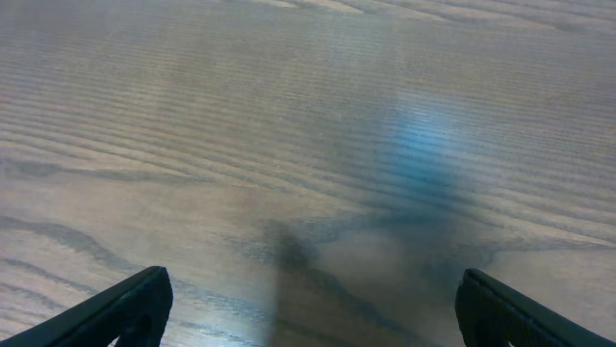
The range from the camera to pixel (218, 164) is 8.6in.
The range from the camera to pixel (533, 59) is 9.6in.
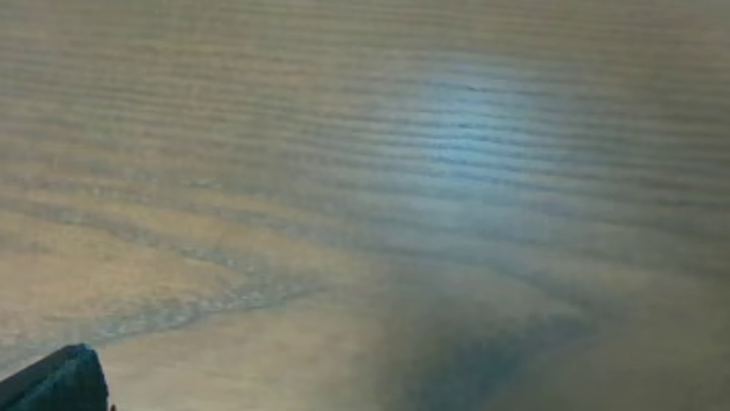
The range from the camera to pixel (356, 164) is 8.6in.
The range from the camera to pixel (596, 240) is 7.9in.
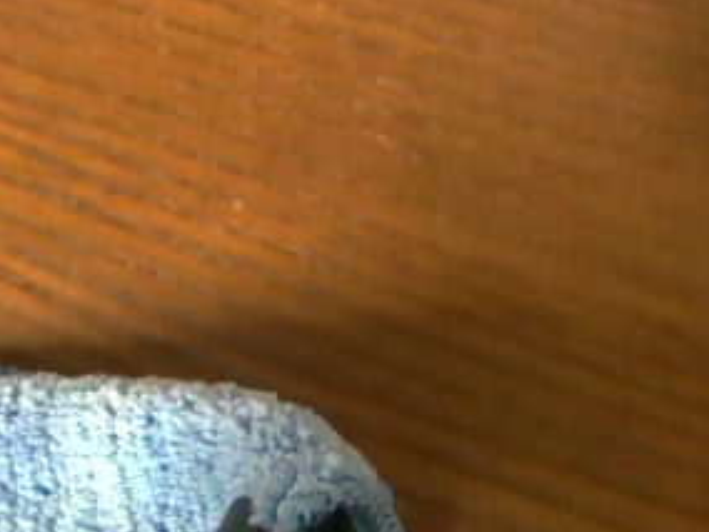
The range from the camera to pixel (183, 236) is 6.4in.
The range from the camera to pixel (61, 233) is 6.4in.
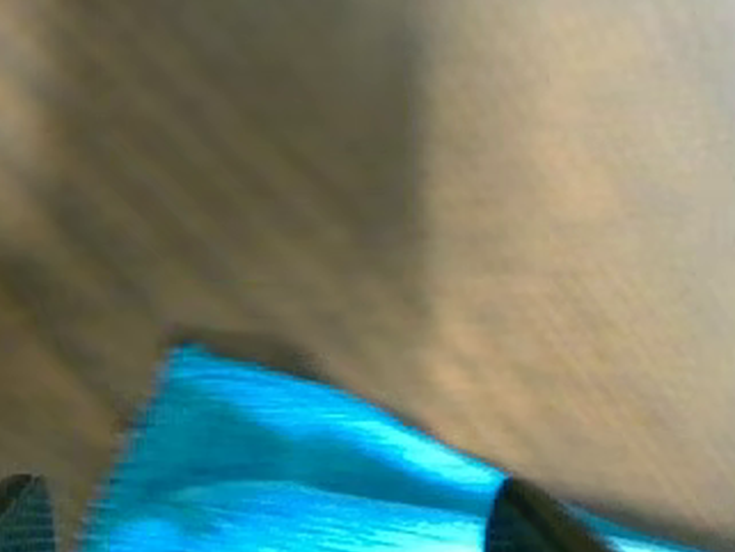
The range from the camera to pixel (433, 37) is 7.5in.
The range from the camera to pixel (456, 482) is 8.1in.
